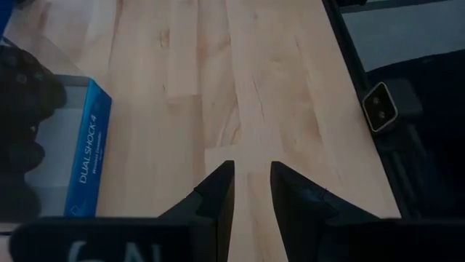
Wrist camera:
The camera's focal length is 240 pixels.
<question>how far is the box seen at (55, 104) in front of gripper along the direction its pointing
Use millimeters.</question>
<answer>Roughly 138 mm</answer>
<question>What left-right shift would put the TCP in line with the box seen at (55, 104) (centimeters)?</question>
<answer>19.4 cm left</answer>
